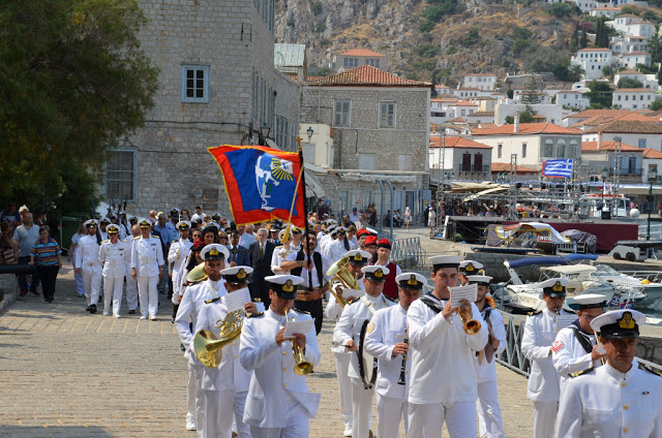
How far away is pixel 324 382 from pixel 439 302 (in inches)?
220

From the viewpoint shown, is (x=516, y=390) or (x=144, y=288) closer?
(x=516, y=390)

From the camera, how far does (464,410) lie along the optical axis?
770 cm

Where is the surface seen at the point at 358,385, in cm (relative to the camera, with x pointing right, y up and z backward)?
(27, -162, -972)

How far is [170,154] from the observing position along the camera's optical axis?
32.3m

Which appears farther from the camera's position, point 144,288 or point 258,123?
point 258,123

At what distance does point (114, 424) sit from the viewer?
400 inches

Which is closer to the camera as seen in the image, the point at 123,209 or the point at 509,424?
the point at 509,424

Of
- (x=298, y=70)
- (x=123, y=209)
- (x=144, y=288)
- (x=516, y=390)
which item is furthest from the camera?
(x=298, y=70)

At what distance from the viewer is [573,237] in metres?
41.1

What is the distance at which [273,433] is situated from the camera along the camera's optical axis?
298 inches

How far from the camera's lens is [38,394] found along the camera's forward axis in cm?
1138

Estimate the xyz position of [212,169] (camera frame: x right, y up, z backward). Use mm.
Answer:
(-3814, 1582, -32188)

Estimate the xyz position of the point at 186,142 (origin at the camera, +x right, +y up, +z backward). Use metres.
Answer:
(-4.63, 2.47, -32.09)

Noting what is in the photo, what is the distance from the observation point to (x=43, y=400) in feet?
36.4

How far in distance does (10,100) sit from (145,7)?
13.6 meters

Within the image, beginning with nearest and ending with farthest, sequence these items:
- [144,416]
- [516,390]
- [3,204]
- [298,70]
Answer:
[144,416]
[516,390]
[3,204]
[298,70]

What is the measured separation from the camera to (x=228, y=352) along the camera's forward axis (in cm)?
886

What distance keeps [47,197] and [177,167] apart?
18.2 feet

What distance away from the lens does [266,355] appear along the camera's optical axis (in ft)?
24.5

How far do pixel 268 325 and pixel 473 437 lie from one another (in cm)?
179

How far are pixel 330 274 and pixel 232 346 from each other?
2.58 meters

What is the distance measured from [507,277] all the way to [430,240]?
27.9 feet
